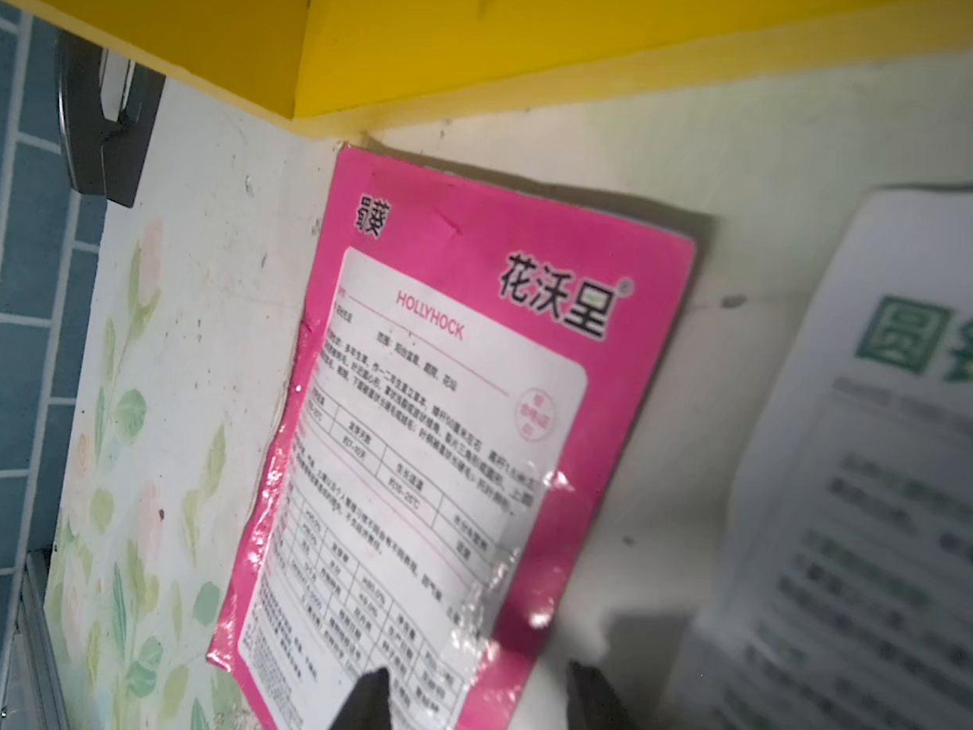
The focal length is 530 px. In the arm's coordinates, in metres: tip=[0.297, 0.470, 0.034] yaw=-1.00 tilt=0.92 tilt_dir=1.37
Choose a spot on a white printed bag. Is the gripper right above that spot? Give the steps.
White printed bag: pixel (969, 513)
Where the gripper would land: (520, 667)
Error right in the image ≈ 0.067 m
Error up in the image ≈ 0.033 m
Image right, in the arm's axes = (cos(yaw), sin(yaw)) = (cos(-1.00), sin(-1.00)) = (0.540, -0.841)
Image up, in the arm's axes = (-sin(yaw), cos(yaw)) = (0.841, 0.540)
Move = error right × image right + error up × image up = 0.067 × (0.540, -0.841) + 0.033 × (0.841, 0.540) = (0.064, -0.039) m
New position = tip + move = (0.297, 0.470) + (0.064, -0.039) = (0.361, 0.431) m
Distance to move = √(0.064² + (-0.039)²) = 0.075 m
Lined up (within 0.02 m)? 0.075 ≥ 0.02, so no
